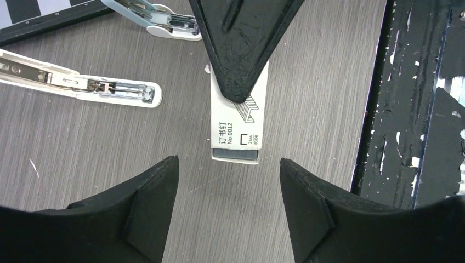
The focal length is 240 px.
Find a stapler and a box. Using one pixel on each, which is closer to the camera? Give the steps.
Stapler: at (33, 74), depth ≈ 22.4 cm
Box: at (236, 136), depth ≈ 13.4 cm
Compare the depths: 13.4 < 22.4
Closer to the camera: box
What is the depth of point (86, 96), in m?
0.262
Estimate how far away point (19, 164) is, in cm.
28.4
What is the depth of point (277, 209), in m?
0.273
